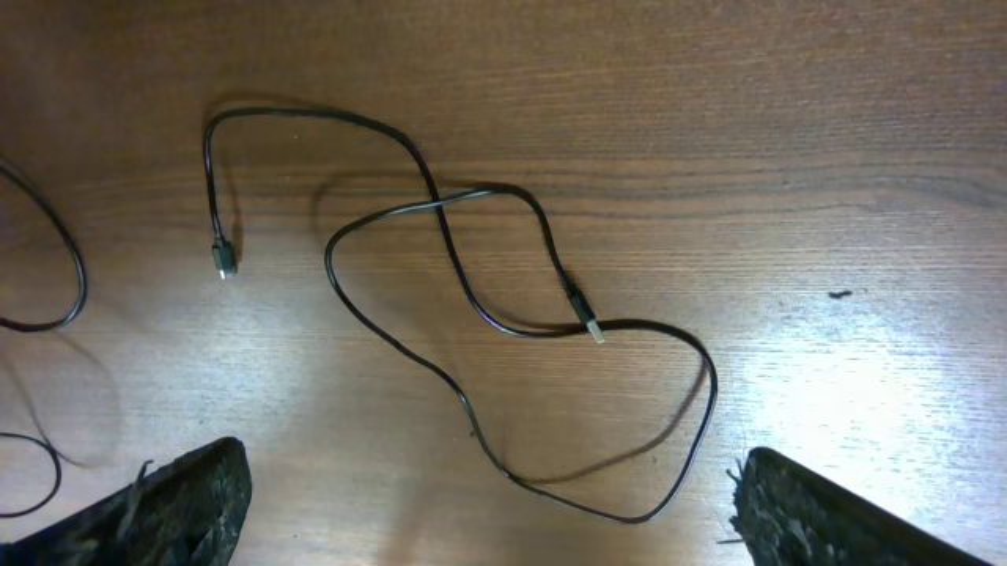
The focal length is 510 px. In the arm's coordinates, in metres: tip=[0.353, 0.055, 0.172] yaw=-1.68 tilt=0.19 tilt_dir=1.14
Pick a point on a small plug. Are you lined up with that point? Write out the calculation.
Small plug: pixel (225, 260)
Where the gripper would land: (566, 224)
Offset right in the image ≈ -0.201 m
Offset up in the image ≈ -0.031 m
Image right, in the arm's axes = (cos(yaw), sin(yaw)) = (cos(-1.68), sin(-1.68)) = (-0.109, -0.994)
Image up, in the arm's axes = (-sin(yaw), cos(yaw)) = (0.994, -0.109)
Move = offset right * image right + offset up * image up = -0.201 * (-0.109, -0.994) + (-0.031) * (0.994, -0.109) = (-0.009, 0.203) m
Target = tip + move = (0.353, 0.055) + (-0.009, 0.203) = (0.344, 0.258) m
Length of the move = sqrt((-0.009)^2 + 0.203^2) = 0.203 m
Lined up (within 0.02 m)? 0.203 >= 0.02, so no
